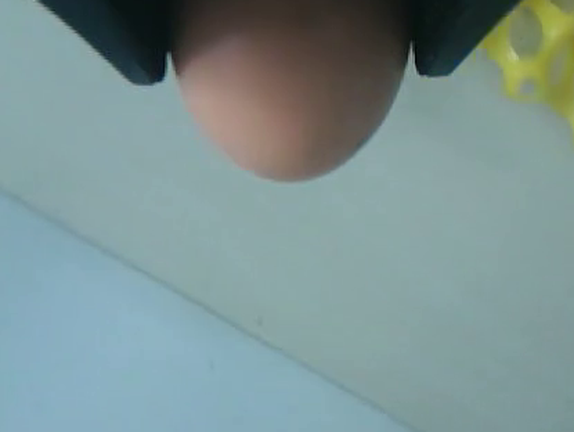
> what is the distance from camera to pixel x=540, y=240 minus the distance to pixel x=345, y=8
31.9 cm.
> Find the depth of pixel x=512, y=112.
37.4 cm.
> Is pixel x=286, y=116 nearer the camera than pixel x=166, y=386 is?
Yes.
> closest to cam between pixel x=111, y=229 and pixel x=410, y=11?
Pixel x=410, y=11.
